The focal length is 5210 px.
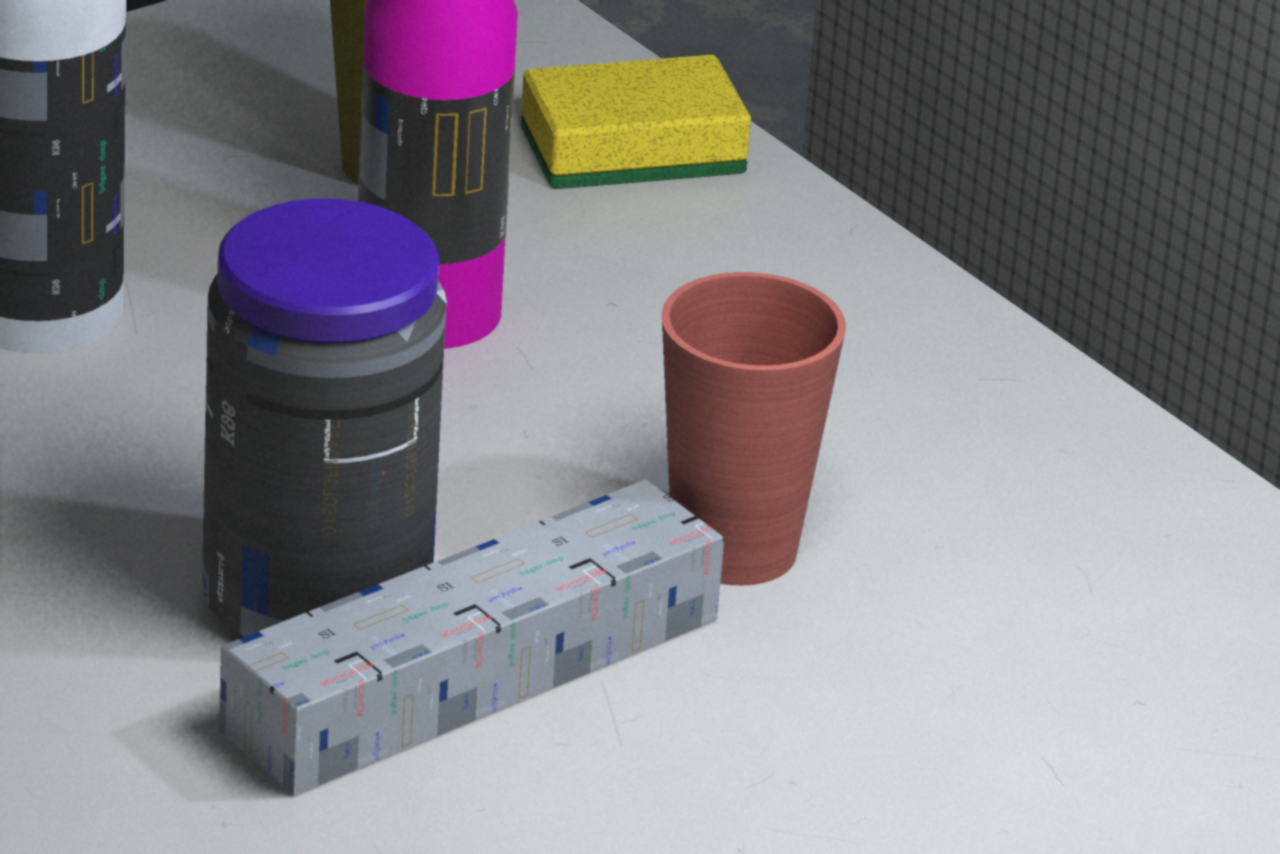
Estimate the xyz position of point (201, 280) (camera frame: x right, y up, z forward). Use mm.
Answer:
(-179, 60, 2123)

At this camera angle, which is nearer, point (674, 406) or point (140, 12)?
point (674, 406)

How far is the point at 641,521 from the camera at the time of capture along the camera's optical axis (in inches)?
75.85

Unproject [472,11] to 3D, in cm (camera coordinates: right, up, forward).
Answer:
(-6.5, 16.1, 201.5)

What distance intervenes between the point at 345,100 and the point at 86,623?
0.341 metres

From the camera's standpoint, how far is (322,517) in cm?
186.8

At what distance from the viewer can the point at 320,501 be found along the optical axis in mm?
1864

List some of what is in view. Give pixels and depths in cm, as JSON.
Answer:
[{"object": "jar", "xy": [319, 408], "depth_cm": 184.3}, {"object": "box", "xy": [468, 635], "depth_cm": 185.9}]

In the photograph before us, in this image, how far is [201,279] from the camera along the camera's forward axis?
2124 mm

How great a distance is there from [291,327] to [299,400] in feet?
0.092

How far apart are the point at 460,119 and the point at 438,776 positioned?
0.998 ft

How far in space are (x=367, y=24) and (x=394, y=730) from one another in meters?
0.320

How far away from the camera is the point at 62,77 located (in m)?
2.004

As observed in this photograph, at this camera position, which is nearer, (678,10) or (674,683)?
(674,683)

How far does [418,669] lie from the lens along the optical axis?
1.847 m

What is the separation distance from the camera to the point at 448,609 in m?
1.872

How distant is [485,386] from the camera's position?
206.9cm
